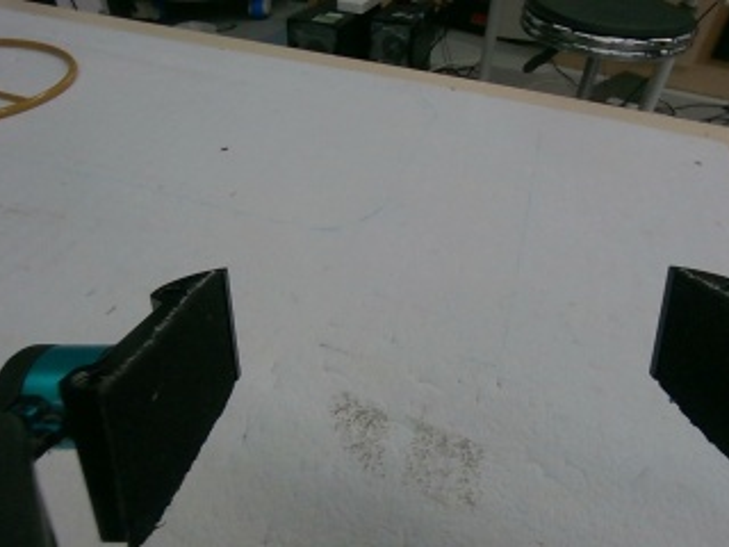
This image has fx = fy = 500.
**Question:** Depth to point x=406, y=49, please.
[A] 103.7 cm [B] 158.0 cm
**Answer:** B

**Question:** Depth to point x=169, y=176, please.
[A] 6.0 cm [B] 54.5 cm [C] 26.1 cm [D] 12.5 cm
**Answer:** C

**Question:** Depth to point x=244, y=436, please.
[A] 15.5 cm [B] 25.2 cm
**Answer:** A

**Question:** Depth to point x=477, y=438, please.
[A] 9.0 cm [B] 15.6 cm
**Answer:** B

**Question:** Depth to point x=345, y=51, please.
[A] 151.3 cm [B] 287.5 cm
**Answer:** A

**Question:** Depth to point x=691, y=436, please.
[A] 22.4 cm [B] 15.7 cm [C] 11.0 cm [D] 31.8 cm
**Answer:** B

